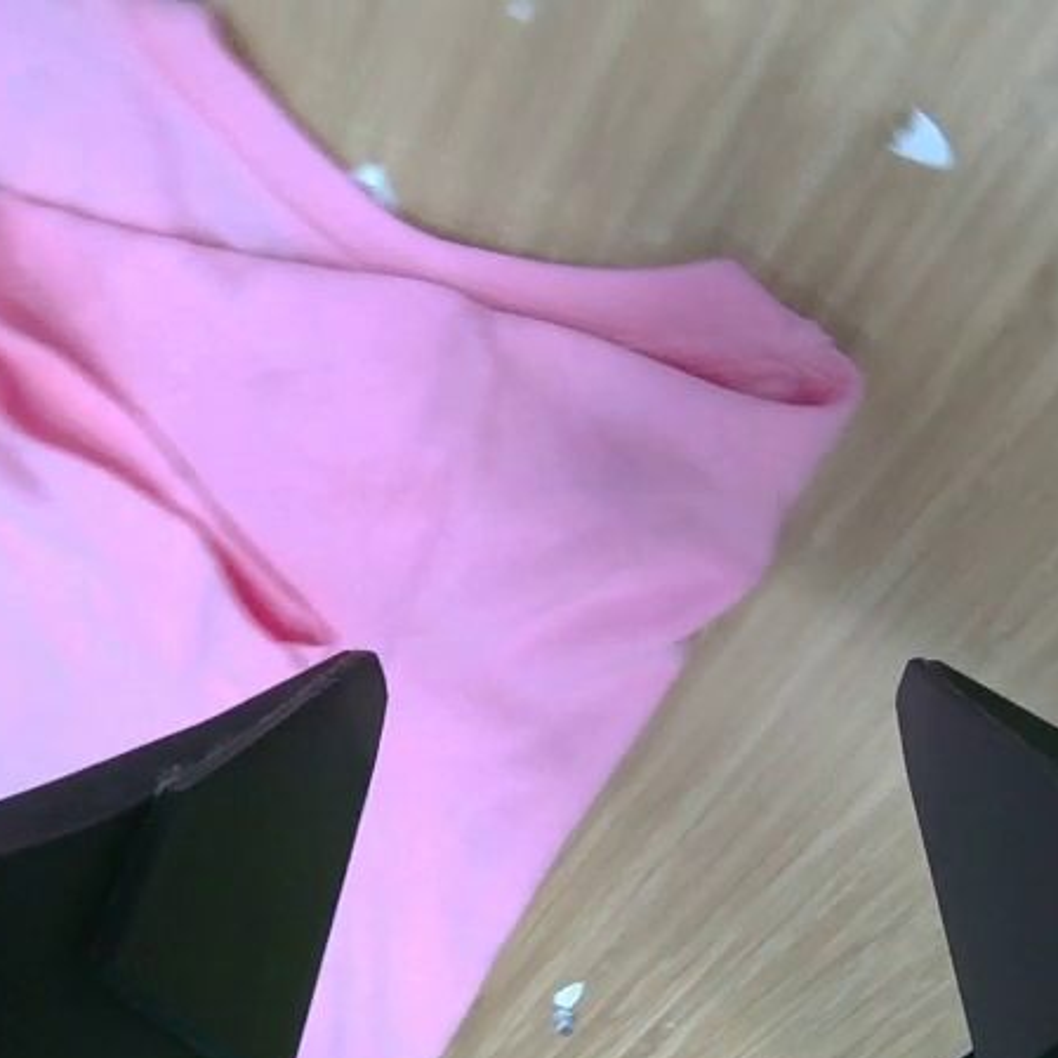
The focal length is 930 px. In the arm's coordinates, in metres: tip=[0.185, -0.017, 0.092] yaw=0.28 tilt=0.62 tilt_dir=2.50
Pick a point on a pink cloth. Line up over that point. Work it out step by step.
Pink cloth: at (232, 430)
Where the gripper would land: (775, 523)
Offset right in the image ~ -0.162 m
Offset up in the image ~ 0.007 m
Image right, in the arm's axes = (cos(yaw), sin(yaw)) = (cos(0.28), sin(0.28)) = (0.961, 0.276)
Image up, in the arm's axes = (-sin(yaw), cos(yaw)) = (-0.276, 0.961)
Move = offset right * image right + offset up * image up = -0.162 * (0.961, 0.276) + 0.007 * (-0.276, 0.961) = (-0.158, -0.038) m
Target = tip + move = (0.185, -0.017) + (-0.158, -0.038) = (0.027, -0.055) m
Distance to move = sqrt((-0.158)**2 + (-0.038)**2) = 0.163 m
Lined up before the move (within 0.02 m)? 0.163 >= 0.02, so no
